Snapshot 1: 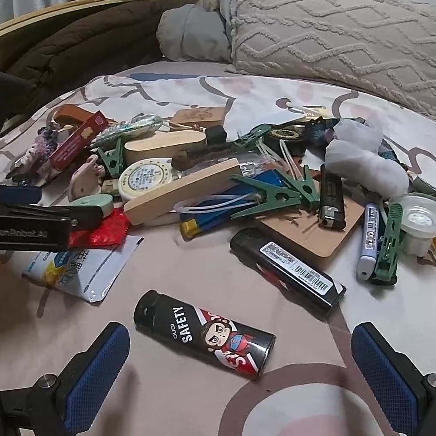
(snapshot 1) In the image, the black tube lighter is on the right.
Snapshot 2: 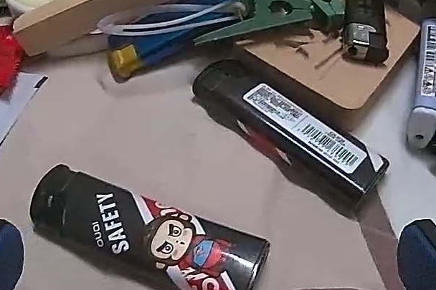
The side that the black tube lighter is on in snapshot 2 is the right.
